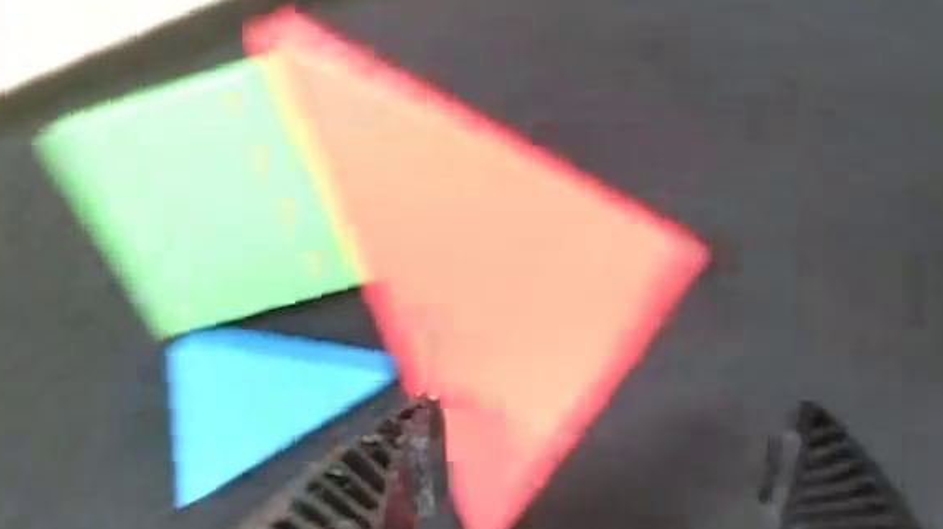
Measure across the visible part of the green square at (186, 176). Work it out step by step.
Real span ≈ 3.8 cm
Opposite edges: (156, 86), (235, 319)
Span in the image = √((235 − 156)² + (319 − 86)²) = 246 px
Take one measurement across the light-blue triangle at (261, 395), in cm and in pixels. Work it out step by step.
Real span ≈ 2.4 cm
Opposite edges: (222, 329), (291, 445)
Span in the image = √((291 − 222)² + (445 − 329)²) = 135 px
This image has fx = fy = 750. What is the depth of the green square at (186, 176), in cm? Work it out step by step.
Depth = focal length × real span ÷ span in the image = 750 × 3.8 ÷ 246 = 11.6 cm
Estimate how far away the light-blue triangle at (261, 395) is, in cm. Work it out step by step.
Depth = focal length × real span ÷ span in the image = 750 × 2.4 ÷ 135 = 13.3 cm
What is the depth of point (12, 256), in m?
0.13
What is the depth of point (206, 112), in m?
0.11
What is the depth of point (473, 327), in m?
0.13
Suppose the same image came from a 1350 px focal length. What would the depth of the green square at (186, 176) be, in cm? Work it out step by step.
Depth = focal length × real span ÷ span in the image = 1350 × 3.8 ÷ 246 = 20.9 cm
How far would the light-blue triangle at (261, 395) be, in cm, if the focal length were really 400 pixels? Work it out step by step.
Depth = focal length × real span ÷ span in the image = 400 × 2.4 ÷ 135 = 7.1 cm
